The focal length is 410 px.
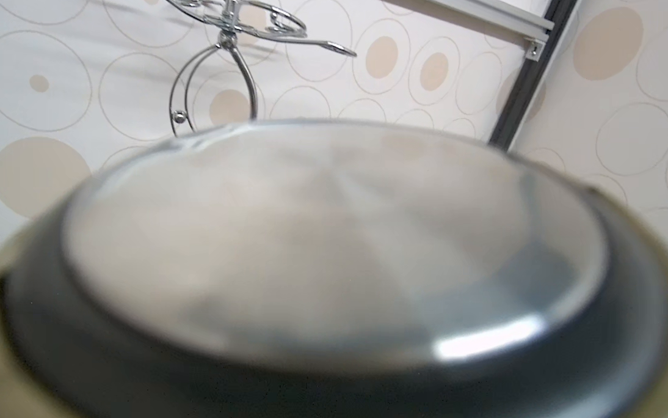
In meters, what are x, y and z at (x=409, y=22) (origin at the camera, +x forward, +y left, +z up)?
(0.648, -0.113, 0.263)

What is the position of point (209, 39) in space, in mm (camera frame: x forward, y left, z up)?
(529, 159, 199)

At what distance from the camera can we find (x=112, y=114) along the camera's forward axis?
51.4 cm

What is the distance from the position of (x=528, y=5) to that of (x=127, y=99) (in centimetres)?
65.9

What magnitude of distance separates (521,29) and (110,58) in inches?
24.85

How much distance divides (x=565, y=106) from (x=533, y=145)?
8.1 cm

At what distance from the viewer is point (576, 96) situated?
740mm

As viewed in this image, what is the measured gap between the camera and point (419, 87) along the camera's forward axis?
2.340 feet

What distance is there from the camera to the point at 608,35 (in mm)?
699

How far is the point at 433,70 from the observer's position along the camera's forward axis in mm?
710

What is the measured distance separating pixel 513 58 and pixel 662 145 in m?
0.28

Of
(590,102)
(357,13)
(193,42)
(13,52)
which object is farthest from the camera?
(590,102)

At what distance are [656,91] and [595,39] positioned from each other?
13.4 centimetres

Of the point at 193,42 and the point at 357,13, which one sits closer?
the point at 193,42

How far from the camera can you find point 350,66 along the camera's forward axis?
2.099 ft

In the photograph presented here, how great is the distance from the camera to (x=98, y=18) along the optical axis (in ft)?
1.53

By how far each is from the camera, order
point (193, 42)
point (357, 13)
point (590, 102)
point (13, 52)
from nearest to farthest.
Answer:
1. point (13, 52)
2. point (193, 42)
3. point (357, 13)
4. point (590, 102)

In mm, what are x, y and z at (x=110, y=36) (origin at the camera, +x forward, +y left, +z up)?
(478, 259, 184)

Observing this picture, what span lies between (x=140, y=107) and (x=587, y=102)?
2.313 ft

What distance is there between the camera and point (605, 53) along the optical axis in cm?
70.2

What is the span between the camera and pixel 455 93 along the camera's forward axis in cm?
75.6

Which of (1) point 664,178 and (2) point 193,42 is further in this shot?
(1) point 664,178

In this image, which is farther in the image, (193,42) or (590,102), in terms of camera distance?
(590,102)
